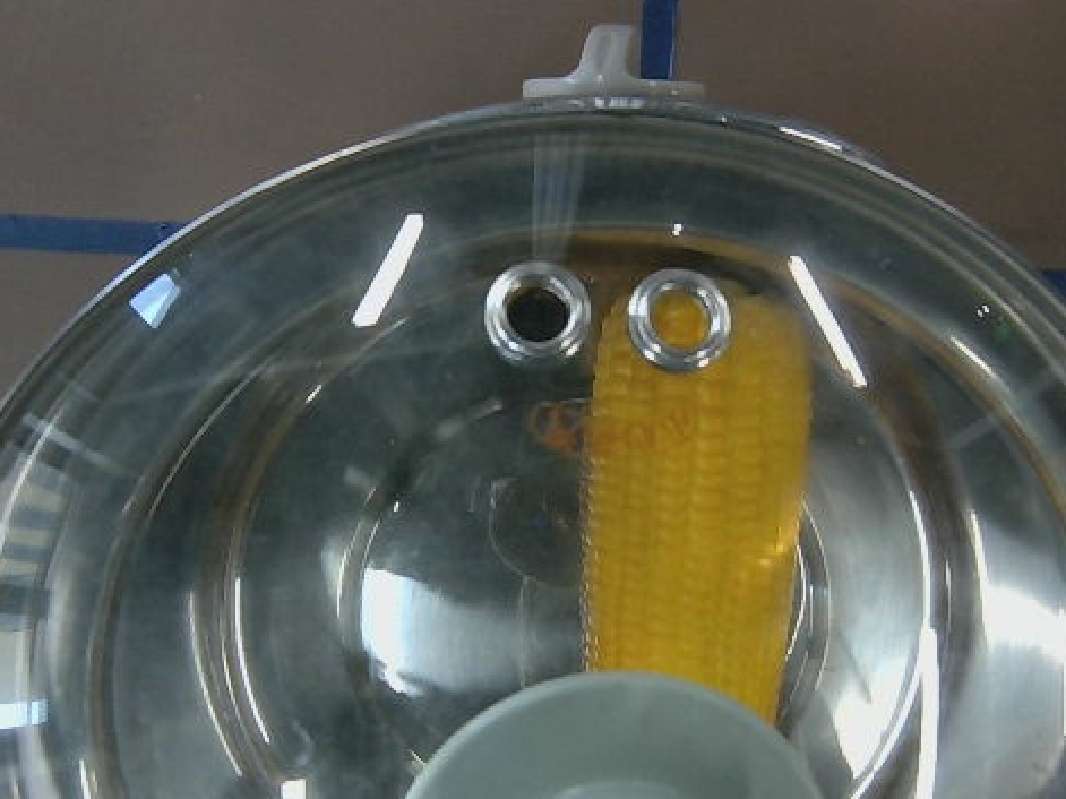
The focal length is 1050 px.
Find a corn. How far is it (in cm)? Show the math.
Location: (698, 456)
Endpoints: (587, 489), (799, 511)
Size in pixels = √((799 − 587)² + (511 − 489)²) = 213 px
Actual size ≈ 4.8 cm
Depth = focal length × actual size / size in pixels = 1050 × 4.8 / 213 = 23.7 cm
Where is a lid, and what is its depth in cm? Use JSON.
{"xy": [480, 379], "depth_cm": 25.6}
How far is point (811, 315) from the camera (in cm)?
21.9
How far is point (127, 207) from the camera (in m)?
0.307
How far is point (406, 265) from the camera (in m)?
0.201
